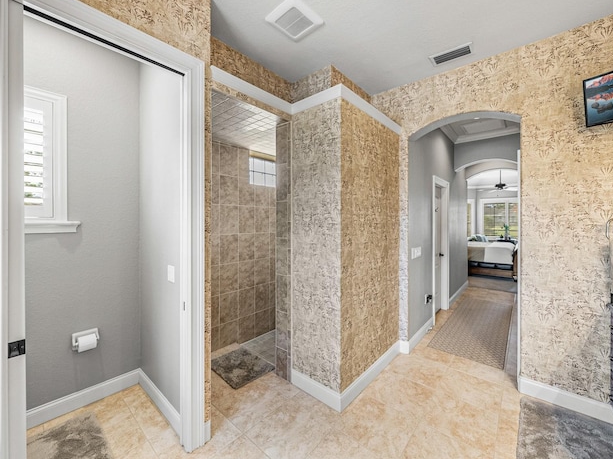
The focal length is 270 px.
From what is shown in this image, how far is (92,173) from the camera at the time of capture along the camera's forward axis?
220cm

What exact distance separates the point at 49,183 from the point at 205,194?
129 centimetres

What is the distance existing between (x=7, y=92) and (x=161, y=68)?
731 mm

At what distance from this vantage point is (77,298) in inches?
84.6

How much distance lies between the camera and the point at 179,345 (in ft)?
5.96

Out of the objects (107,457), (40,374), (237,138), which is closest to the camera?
(107,457)

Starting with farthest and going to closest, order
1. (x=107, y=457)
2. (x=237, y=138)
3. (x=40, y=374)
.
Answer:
(x=237, y=138) > (x=40, y=374) > (x=107, y=457)

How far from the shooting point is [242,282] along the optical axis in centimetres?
350

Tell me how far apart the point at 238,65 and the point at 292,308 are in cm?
220

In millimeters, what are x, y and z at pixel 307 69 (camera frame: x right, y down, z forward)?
(12, -1515, 2554)

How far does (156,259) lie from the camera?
2.16m

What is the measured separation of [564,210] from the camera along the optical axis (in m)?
2.10

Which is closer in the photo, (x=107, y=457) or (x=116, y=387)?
(x=107, y=457)

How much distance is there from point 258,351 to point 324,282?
1.55 meters

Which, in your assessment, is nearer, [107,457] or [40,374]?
[107,457]

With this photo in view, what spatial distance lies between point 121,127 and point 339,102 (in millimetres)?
1855

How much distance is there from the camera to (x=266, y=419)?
203 centimetres

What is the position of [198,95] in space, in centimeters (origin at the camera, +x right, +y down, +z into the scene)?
(-67, -83, 169)

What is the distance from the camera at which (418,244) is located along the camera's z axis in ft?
10.7

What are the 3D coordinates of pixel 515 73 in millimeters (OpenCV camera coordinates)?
(1825, -1361, 2315)

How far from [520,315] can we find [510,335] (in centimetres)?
137

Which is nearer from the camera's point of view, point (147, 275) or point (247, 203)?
point (147, 275)

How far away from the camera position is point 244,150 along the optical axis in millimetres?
3467
